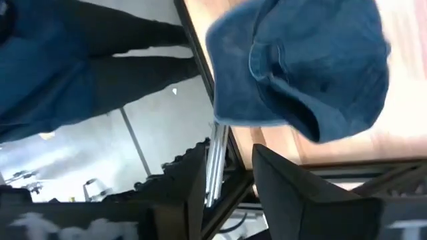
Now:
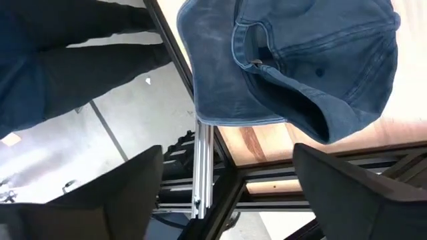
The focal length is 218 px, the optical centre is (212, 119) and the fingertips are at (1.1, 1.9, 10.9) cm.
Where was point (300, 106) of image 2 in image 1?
[299, 111]
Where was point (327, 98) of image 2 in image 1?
[322, 106]
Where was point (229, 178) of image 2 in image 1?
[237, 178]
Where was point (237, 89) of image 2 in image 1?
[250, 96]
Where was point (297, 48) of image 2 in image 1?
[303, 65]
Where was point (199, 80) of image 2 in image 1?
[219, 87]
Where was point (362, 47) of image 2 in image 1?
[359, 68]
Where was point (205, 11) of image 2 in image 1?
[230, 30]
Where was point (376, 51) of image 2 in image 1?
[371, 71]
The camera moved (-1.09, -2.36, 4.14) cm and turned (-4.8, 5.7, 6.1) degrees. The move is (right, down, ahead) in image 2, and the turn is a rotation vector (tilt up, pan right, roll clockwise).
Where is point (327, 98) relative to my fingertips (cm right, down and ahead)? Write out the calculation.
In image 1: (322, 106)
Lens distortion: small
Without the rotation = (322, 106) rotated by (4.8, -5.7, -6.1) degrees = (294, 78)
Parallax in x = 294 - 327 = -33 px
Pixels from centre = 294 - 212 = 82 px
Depth = (focal length × move right - pixels from centre × move ahead) / parallax = (218 × (-1.09) - 82 × 4.14) / (-33) = (-237.62 - 339.48) / (-33) = -577.1 / (-33) = 17.5 cm
Right of the camera ≈ 9.4 cm
Down from the camera ≈ -1.7 cm
From the fingertips = (right, down, depth) - fingertips = (9.4, -1.7, 17.5) - (1.1, 1.9, 10.9) = (8.3, -3.6, 6.6) cm
Would the fingertips close on that exact spot? no
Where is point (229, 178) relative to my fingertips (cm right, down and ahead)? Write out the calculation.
In image 1: (237, 178)
Lens distortion: small
Without the rotation = (237, 178) rotated by (4.8, -5.7, -6.1) degrees = (220, 157)
Parallax in y = 157 - 178 = -21 px
Pixels from centre = 157 - 119 = 38 px
Depth = (focal length × move down - pixels from centre × move ahead) / parallax = (218 × (-2.36) - 38 × 4.14) / (-21) = (-514.48 - 157.32) / (-21) = -671.8 / (-21) = 32.0 cm
Right of the camera = (x - centre x) × depth / focal length = (229 - 212) × 32.0 / 218 = 2.5 cm
Down from the camera = (y - centre y) × depth / focal length = (178 - 119) × 32.0 / 218 = 8.7 cm
From the fingertips = (right, down, depth) - fingertips = (2.5, 8.7, 32.0) - (1.1, 1.9, 10.9) = (1.4, 6.8, 21.1) cm
Would the fingertips close on that exact spot? no
